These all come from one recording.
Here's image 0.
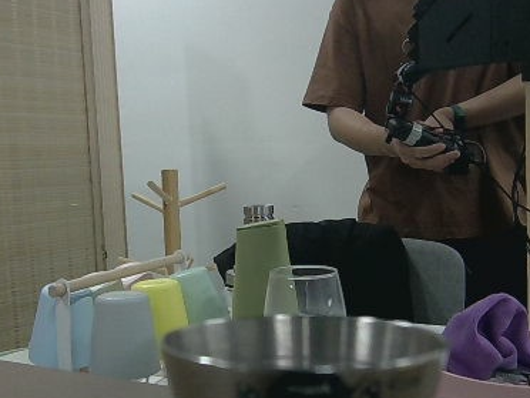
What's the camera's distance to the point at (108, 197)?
The camera is 6.8 ft from the point at (108, 197).
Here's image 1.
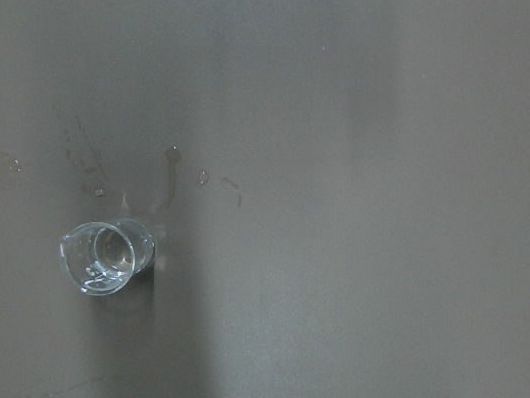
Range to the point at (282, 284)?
1.2 ft or so.
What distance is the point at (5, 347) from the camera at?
Approximately 1.2 ft.
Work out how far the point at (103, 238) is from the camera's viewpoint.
Looks like 1.2 ft.
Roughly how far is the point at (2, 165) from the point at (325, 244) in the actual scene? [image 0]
About 3.0 ft.
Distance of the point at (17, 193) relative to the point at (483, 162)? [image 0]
About 3.8 ft, straight-line.
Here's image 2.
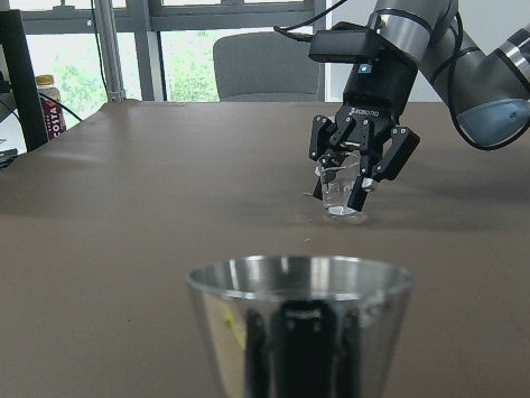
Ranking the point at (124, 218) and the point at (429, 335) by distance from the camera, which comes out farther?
The point at (124, 218), by depth.
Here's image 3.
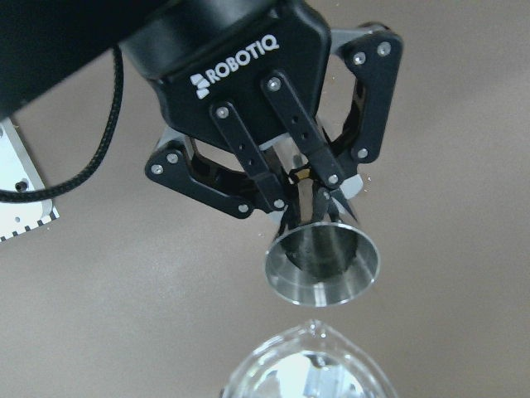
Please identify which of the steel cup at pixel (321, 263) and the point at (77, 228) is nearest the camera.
The steel cup at pixel (321, 263) is nearer the lens.
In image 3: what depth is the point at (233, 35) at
It's 0.5 ft away.
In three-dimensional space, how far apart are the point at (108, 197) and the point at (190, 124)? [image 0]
They're about 2.4 ft apart.
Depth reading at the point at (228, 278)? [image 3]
The depth is 1.3 ft.
